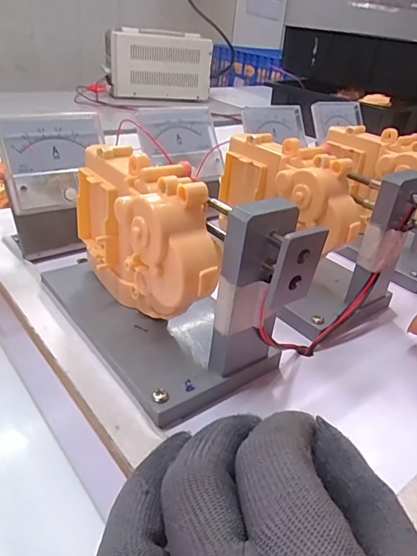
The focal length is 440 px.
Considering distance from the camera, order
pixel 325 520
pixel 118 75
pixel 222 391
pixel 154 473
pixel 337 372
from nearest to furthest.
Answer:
pixel 325 520 → pixel 154 473 → pixel 222 391 → pixel 337 372 → pixel 118 75

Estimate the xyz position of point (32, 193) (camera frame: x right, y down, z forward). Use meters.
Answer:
(-0.105, -0.050, 0.265)

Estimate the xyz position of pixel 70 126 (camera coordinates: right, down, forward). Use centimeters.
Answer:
(-8.7, -9.5, 27.9)

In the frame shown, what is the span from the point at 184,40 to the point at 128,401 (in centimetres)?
116.3

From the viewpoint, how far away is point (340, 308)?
0.798 ft

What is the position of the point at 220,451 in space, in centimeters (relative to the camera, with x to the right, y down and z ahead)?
(0.4, 5.3, 13.4)

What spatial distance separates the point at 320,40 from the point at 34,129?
3.010 feet

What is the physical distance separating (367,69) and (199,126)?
0.793 metres

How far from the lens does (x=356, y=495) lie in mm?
133

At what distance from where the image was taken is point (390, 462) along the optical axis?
17.1 cm

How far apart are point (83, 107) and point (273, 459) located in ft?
3.589

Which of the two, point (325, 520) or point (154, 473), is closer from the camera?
point (325, 520)

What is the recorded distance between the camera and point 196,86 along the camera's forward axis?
3.924 feet

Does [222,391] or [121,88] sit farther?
[121,88]

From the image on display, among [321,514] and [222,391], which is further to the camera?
[222,391]

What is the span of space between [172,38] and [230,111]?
247 mm

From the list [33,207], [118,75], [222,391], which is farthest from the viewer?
[118,75]

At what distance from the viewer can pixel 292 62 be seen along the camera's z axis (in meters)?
1.055

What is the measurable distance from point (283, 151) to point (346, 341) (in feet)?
0.365

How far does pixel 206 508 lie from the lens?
11.7 centimetres

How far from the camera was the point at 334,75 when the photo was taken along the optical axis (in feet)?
3.354

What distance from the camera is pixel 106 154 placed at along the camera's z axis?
0.681 feet

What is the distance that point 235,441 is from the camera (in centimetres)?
14.1
